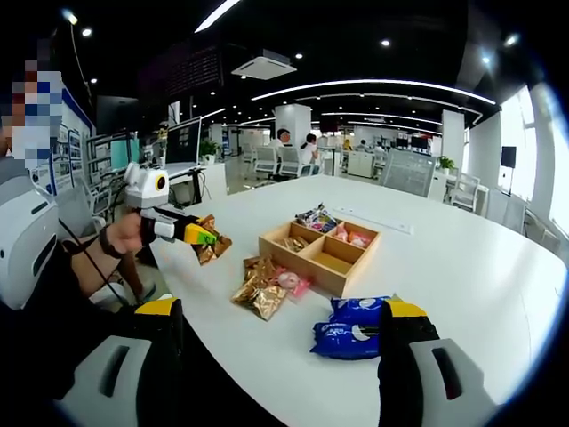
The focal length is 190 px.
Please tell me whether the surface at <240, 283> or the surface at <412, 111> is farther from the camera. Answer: surface at <412, 111>
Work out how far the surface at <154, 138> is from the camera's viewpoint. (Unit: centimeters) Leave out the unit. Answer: 424
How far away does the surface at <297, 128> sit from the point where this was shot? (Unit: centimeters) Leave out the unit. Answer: 510
